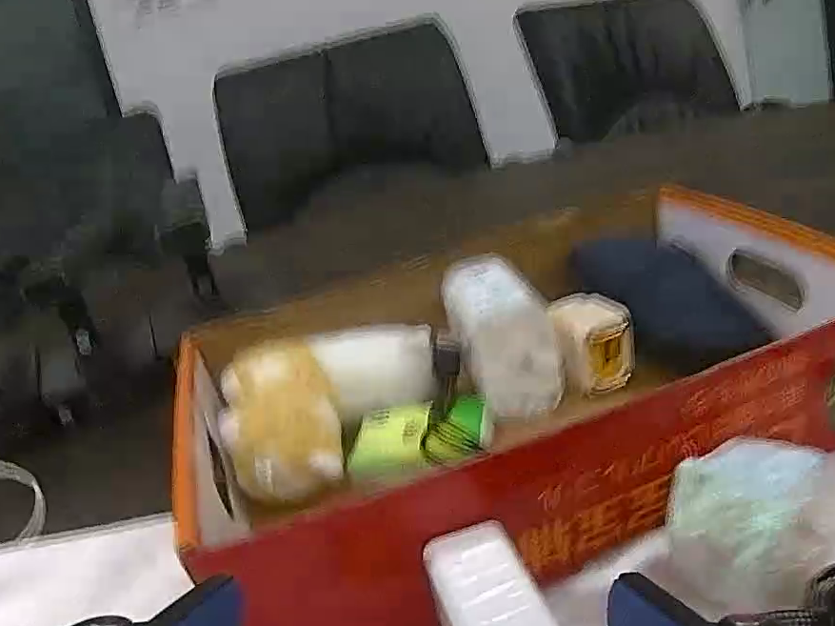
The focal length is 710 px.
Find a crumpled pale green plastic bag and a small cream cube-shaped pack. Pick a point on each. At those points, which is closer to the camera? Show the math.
Crumpled pale green plastic bag: pixel (742, 512), depth ≈ 21.1 cm
Small cream cube-shaped pack: pixel (594, 340), depth ≈ 36.2 cm
Comparison: 21.1 < 36.2
Answer: crumpled pale green plastic bag
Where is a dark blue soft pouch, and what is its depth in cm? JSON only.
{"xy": [661, 297], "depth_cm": 37.3}
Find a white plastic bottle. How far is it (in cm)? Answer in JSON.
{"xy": [504, 335], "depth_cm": 35.3}
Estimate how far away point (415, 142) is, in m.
1.282
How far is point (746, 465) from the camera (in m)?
0.220
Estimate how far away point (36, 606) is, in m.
0.309
